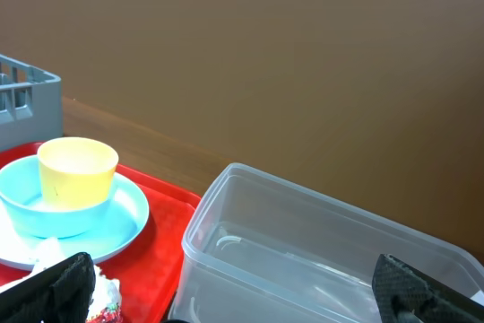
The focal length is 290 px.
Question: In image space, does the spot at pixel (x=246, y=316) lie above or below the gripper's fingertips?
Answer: Below

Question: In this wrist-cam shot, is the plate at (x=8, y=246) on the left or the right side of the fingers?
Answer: Left

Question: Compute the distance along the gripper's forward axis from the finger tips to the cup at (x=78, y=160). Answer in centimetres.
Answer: ~20.6 cm

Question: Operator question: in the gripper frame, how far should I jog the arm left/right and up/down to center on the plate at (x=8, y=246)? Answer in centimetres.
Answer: 22.0 cm left; 12.1 cm down

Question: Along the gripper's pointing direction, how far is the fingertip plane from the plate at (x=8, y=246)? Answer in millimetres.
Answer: ~146 mm

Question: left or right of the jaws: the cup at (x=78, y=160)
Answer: Left

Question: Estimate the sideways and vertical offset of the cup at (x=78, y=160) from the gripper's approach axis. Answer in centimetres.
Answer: 16.6 cm left; 5.6 cm down

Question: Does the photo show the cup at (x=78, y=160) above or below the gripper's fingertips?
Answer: Above

